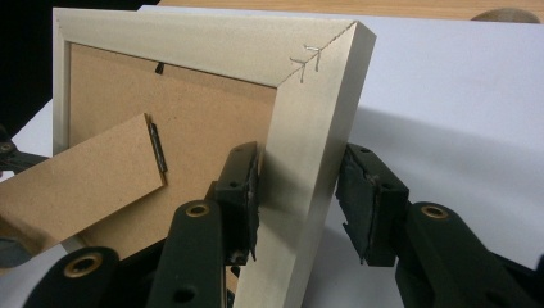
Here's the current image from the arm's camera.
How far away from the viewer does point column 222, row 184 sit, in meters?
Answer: about 0.074m
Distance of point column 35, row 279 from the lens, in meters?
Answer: about 0.264m
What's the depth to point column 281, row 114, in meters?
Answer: about 0.092m
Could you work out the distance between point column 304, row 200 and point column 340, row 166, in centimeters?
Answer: about 1.9cm
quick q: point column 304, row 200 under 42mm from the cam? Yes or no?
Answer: no
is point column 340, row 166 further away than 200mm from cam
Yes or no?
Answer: no
